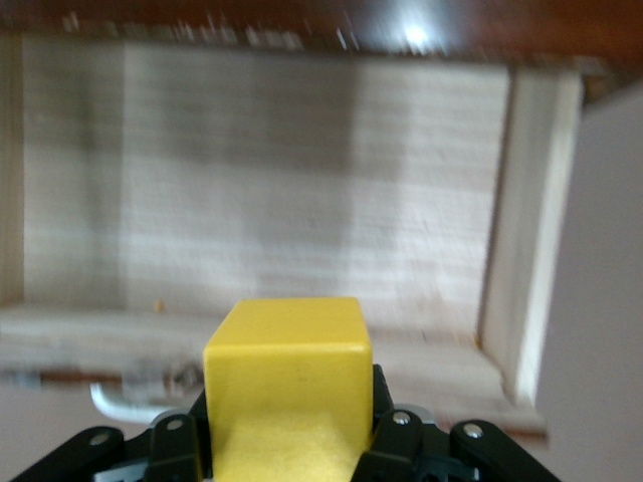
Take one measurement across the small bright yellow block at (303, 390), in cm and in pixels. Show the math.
Real span ≈ 5.0 cm
Opposite edges: (206, 390), (372, 390)
Span in the image = 372 − 206 = 166 px
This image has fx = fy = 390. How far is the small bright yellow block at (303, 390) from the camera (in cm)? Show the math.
Distance = focal length × real span / span in the image = 390 × 5.0 / 166 = 11.7 cm
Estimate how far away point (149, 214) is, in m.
0.282
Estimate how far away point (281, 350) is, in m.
0.117
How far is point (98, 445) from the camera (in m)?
0.102
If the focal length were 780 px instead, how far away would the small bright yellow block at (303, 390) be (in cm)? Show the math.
Distance = focal length × real span / span in the image = 780 × 5.0 / 166 = 23.5 cm
